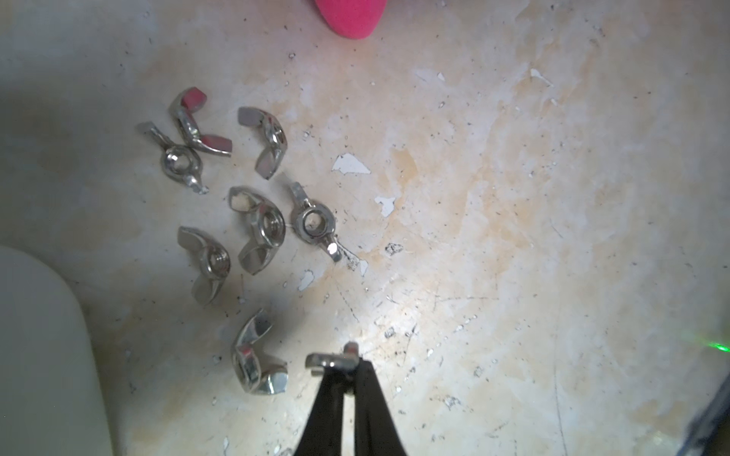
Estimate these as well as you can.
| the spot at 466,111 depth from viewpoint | 157 millimeters |
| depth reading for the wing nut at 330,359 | 93 millimeters |
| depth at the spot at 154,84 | 122 millimeters |
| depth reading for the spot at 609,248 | 178 millimeters |
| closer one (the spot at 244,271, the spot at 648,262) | the spot at 244,271 |
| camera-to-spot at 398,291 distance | 144 millimeters |
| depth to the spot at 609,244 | 178 millimeters |
